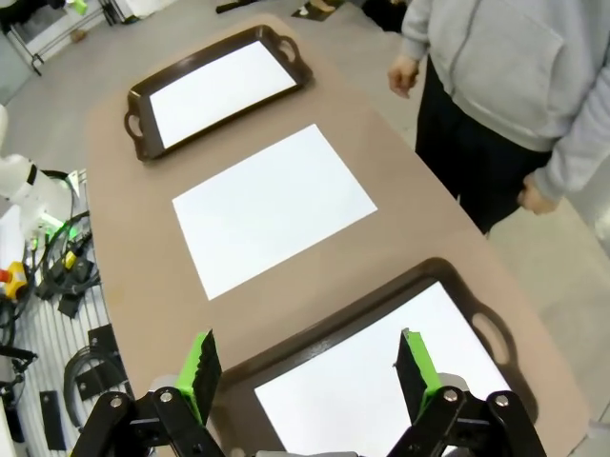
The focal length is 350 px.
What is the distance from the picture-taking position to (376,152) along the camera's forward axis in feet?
1.874

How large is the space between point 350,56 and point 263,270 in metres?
1.902

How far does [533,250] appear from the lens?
4.335ft

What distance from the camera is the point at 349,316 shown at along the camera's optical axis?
459mm

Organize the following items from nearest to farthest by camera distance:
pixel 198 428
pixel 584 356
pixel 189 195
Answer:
pixel 198 428
pixel 189 195
pixel 584 356

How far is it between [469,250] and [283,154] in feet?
1.149

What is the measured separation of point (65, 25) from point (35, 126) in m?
1.576

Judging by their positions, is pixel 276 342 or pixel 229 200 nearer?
pixel 276 342

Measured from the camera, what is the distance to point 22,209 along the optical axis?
2.210ft

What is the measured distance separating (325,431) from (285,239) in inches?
11.33

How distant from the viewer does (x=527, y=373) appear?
0.392 meters

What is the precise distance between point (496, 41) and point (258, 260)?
1.700 feet

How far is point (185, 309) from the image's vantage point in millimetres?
503

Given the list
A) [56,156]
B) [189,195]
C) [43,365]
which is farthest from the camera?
[56,156]

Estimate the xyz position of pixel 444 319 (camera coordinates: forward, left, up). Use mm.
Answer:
(440, -188, -113)

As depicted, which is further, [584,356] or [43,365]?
[584,356]

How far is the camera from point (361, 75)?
73.71 inches

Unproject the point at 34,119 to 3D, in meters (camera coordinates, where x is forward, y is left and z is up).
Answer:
(2.323, 2.539, 1.094)

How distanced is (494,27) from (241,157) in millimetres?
493

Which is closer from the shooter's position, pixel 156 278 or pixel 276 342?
pixel 276 342

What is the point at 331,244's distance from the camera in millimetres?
515

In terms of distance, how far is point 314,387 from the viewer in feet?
1.406

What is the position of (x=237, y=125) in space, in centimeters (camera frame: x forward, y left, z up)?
(64.1, 13.8, 22.0)
